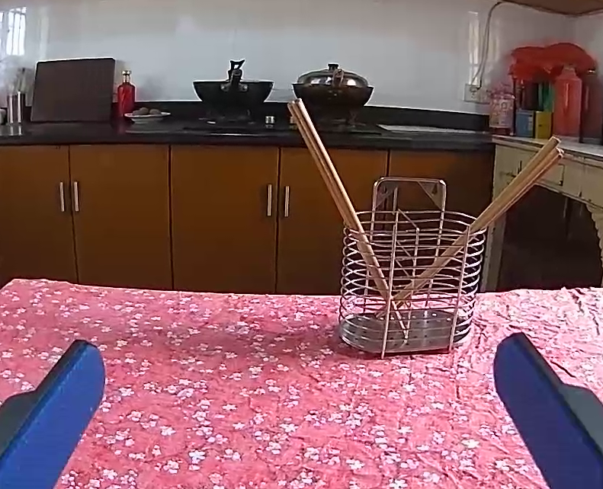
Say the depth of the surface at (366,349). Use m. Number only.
0.458
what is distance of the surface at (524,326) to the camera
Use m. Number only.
0.522
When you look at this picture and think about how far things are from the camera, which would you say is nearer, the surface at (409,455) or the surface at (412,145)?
surface at (409,455)
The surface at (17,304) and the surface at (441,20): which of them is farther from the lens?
surface at (441,20)
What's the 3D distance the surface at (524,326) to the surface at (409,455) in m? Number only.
0.286
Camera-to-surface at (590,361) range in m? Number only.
0.430
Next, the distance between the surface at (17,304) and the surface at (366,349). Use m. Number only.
0.404
